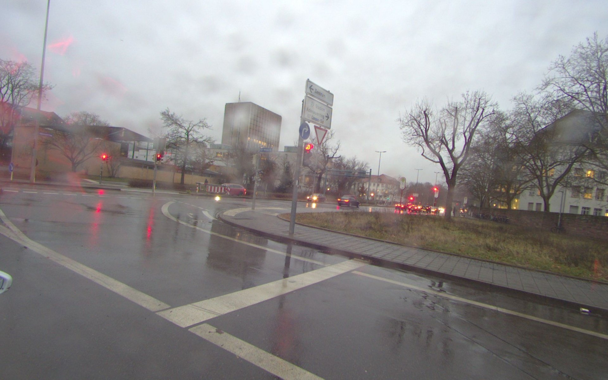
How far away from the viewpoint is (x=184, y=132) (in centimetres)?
5451

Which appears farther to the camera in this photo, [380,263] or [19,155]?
[19,155]

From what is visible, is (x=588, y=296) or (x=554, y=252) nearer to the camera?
(x=588, y=296)

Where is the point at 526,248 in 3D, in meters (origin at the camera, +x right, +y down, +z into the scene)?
(8.04, 1.76, 11.36)

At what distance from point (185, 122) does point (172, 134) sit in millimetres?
3045

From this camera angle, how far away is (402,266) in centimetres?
815

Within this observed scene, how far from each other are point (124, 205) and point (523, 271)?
15.0m

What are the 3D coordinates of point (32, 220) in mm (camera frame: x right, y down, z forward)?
(-9167, 724, 10491)

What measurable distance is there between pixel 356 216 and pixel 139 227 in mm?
11719

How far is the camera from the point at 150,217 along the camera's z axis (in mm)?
11461

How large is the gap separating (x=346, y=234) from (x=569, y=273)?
6791mm

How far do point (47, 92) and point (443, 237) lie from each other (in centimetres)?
1495

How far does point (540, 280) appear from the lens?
793cm

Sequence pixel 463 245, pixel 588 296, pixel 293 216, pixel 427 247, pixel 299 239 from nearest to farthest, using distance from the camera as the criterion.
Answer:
pixel 588 296 → pixel 299 239 → pixel 427 247 → pixel 463 245 → pixel 293 216

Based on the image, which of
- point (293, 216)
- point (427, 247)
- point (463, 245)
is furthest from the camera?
point (293, 216)

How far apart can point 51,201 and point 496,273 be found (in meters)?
14.4

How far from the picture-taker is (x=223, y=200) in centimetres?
3171

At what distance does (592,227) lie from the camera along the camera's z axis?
102 ft

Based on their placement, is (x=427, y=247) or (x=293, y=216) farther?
(x=293, y=216)

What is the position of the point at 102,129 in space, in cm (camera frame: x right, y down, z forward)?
(-2637, -865, 4052)

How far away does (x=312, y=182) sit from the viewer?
68024mm

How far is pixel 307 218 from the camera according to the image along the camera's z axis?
610 inches

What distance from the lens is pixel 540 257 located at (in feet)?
34.8
